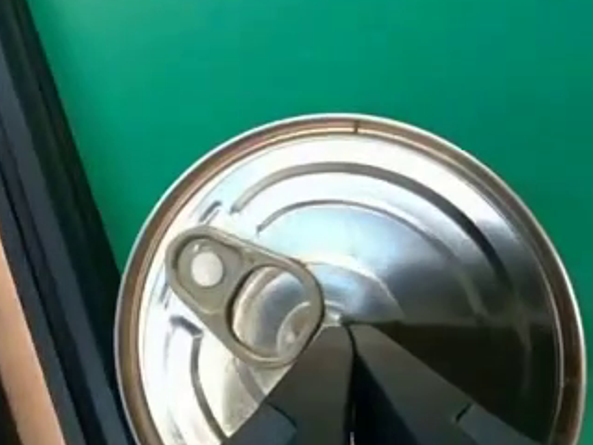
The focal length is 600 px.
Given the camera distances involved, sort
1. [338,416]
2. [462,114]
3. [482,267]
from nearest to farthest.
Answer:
[338,416] < [482,267] < [462,114]

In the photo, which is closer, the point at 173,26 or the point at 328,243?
the point at 328,243

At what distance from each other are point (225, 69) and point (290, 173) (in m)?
0.05

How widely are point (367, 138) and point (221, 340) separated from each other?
0.05 m

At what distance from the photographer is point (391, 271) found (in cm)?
11.1

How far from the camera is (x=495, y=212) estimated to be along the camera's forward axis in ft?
0.35

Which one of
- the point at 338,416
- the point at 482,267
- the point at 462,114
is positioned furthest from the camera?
the point at 462,114

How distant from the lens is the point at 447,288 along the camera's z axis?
0.11 meters

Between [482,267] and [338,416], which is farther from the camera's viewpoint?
[482,267]

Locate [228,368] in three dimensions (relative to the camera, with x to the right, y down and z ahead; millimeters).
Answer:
(-13, 28, 116)

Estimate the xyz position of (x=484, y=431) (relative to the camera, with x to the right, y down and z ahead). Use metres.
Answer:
(0.021, 0.023, 0.064)

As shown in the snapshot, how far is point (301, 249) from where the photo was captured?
0.375ft

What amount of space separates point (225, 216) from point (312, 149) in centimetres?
2.1

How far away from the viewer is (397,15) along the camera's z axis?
5.29 inches

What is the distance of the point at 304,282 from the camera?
0.369ft

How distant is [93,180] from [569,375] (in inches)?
4.90

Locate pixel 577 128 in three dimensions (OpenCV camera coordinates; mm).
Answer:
(57, -19, 122)

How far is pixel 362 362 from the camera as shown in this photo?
0.285 feet

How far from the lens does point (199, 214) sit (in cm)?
11.8

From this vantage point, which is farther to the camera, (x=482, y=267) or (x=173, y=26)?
(x=173, y=26)

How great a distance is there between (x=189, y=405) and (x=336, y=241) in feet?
0.14

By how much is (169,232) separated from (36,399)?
3.39 inches

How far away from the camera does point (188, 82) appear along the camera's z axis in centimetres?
15.2
